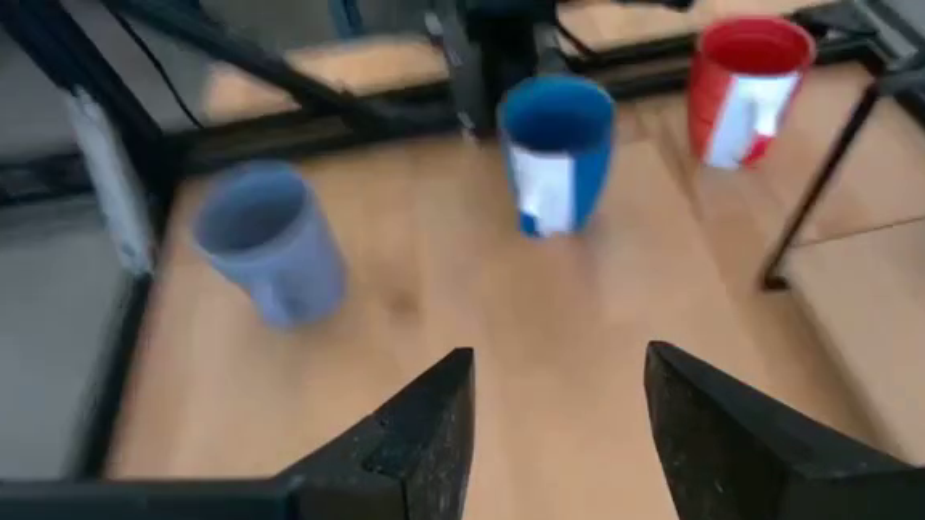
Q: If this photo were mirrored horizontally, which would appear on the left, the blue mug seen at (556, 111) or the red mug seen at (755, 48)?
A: the red mug
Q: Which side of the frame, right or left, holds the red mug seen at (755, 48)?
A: right
